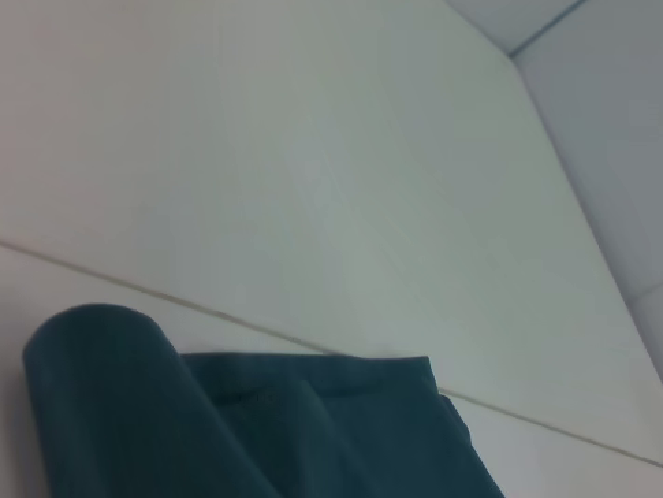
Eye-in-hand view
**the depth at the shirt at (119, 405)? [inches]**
10.3 inches

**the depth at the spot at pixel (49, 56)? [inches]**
15.5 inches

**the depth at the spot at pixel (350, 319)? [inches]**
18.1 inches

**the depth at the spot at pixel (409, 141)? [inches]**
26.1 inches

